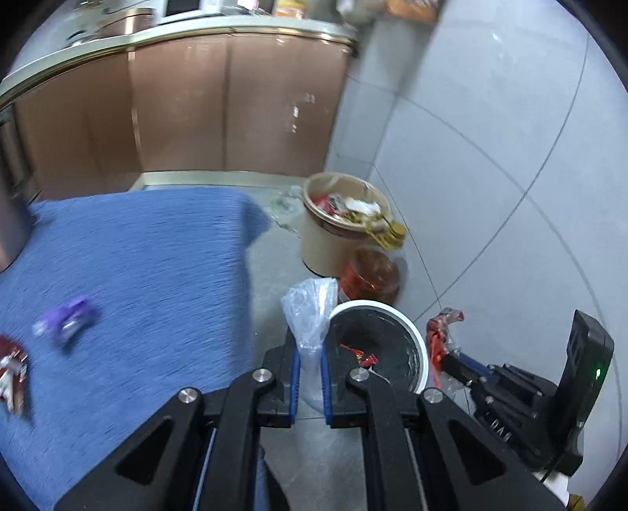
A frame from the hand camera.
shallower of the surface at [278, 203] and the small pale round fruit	Not in this picture
